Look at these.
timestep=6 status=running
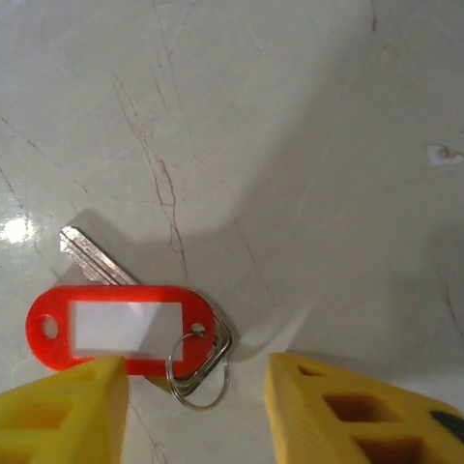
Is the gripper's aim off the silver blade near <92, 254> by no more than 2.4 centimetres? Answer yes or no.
No
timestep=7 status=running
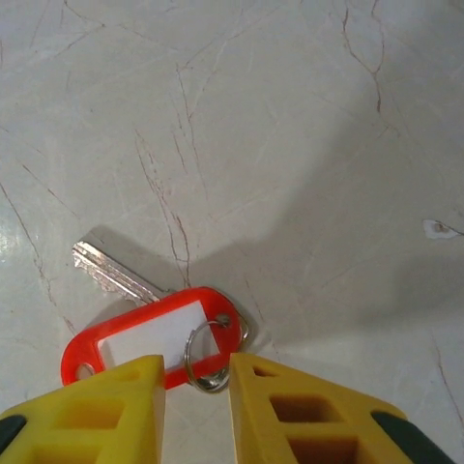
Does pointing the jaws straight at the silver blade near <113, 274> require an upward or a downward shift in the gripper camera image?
Up
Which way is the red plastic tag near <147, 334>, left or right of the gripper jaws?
Left
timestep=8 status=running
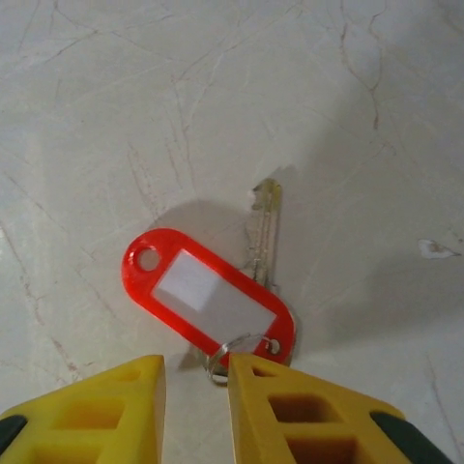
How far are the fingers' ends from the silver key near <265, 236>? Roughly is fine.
About 4 centimetres
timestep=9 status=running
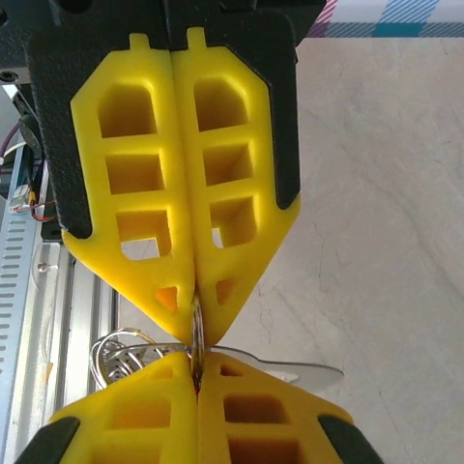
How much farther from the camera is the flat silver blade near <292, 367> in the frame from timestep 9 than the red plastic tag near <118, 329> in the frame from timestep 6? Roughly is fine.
28 centimetres
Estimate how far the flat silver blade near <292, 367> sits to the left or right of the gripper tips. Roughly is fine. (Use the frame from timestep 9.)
10 centimetres to the right
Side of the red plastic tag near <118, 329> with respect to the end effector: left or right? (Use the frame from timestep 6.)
Left
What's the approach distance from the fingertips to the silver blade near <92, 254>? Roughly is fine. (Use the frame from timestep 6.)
About 2 centimetres
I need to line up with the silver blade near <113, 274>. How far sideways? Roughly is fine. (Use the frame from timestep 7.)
2 centimetres to the left
